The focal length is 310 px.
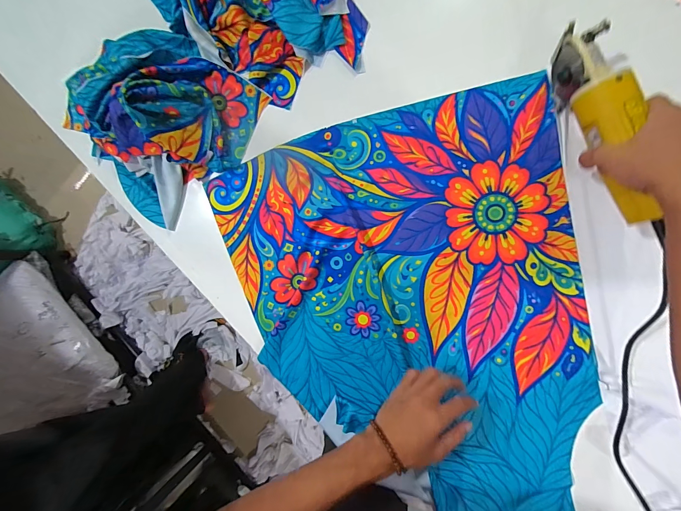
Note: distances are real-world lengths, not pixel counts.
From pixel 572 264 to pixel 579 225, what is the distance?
2.20 inches

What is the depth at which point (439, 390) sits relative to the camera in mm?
410

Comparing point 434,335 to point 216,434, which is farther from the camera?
point 216,434

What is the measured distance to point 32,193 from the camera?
1451 millimetres

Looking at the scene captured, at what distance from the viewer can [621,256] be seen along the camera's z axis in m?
0.431

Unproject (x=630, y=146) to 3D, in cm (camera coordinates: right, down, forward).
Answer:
(29.8, -11.2, 32.2)

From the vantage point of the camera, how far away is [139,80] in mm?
460

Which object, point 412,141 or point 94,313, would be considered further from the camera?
point 94,313

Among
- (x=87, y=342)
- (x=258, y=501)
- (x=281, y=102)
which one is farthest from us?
(x=87, y=342)

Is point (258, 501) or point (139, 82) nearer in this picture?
point (258, 501)

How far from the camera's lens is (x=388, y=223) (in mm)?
484

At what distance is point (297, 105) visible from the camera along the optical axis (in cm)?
50.3

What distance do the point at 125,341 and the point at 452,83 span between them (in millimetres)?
1547

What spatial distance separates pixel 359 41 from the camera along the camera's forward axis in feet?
1.594

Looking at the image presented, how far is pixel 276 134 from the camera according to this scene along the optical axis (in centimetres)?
51.2

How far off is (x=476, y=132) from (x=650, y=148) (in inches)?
7.82

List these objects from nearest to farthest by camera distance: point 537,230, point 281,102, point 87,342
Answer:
point 537,230 < point 281,102 < point 87,342

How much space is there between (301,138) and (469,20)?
1.020 ft

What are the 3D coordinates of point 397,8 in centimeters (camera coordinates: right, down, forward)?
(8.8, -38.4, 48.8)

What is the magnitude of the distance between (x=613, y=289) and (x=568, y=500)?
301 mm

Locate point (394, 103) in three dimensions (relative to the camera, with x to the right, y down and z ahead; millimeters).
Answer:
(86, -240, 496)

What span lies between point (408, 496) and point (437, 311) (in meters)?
0.293

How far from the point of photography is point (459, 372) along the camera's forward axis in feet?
1.529
